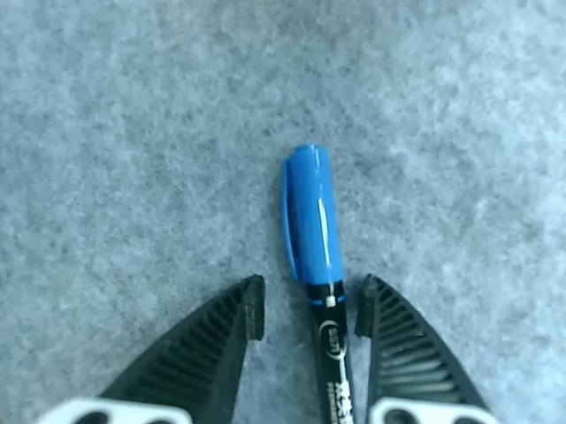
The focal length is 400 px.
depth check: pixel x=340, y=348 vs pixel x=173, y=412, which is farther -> pixel x=340, y=348
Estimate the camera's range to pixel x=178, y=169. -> approximately 13.6 cm
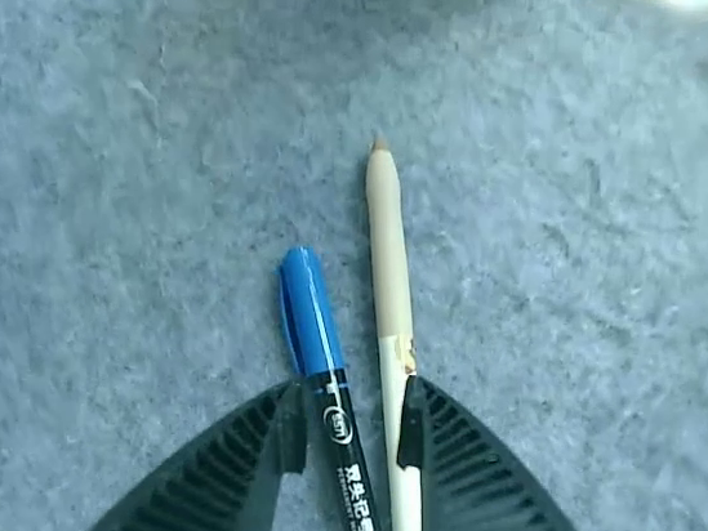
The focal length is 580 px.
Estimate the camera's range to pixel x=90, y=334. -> approximately 18.7 cm
